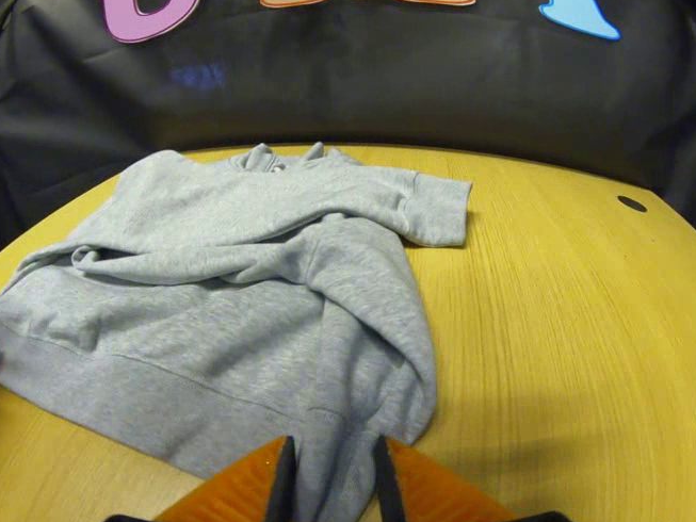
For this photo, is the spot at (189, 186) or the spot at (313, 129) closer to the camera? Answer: spot at (189, 186)
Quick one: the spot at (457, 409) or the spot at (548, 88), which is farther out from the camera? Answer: spot at (548, 88)
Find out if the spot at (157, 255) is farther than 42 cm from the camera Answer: no
